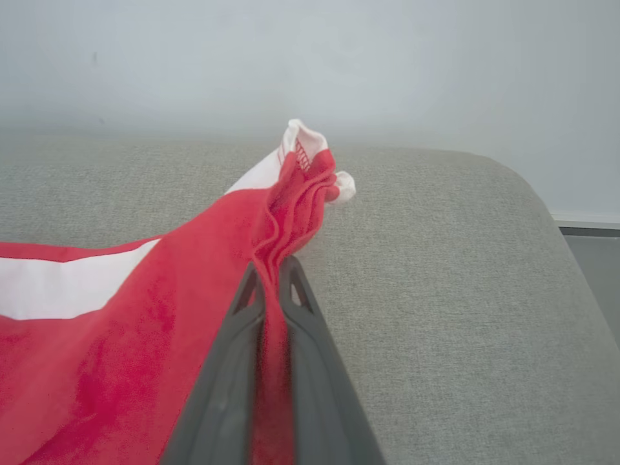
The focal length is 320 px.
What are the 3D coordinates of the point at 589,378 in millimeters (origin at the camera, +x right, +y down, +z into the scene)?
(211, 109, 233)

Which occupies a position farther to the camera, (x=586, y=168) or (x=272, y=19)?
(x=586, y=168)

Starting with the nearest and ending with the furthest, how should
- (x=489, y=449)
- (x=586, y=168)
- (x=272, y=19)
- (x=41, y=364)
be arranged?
(x=41, y=364) < (x=489, y=449) < (x=272, y=19) < (x=586, y=168)

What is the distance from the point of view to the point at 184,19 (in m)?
0.339

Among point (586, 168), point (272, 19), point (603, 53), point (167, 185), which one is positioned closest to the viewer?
point (167, 185)

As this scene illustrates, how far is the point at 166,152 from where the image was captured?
29.7cm

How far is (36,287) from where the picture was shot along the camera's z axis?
0.184 metres

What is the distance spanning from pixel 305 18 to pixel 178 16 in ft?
0.446

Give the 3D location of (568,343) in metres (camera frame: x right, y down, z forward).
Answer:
(0.201, 0.086, 0.245)

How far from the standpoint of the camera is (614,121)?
1.534ft

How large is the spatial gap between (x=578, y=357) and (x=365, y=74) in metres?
0.358

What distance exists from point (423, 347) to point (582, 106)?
1.469 ft

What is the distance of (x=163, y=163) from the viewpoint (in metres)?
0.288

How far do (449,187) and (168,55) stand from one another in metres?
0.346

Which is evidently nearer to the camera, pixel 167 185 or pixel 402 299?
pixel 402 299

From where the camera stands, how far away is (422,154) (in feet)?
1.172

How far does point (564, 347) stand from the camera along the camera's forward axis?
24.2cm

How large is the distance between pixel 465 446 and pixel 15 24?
22.50 inches

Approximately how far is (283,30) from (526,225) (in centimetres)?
32.4

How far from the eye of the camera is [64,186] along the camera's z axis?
0.833 feet

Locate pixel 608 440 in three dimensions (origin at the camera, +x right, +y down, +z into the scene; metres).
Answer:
(0.209, 0.144, 0.208)

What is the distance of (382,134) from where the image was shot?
0.470 metres

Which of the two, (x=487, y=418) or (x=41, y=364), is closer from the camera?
(x=41, y=364)
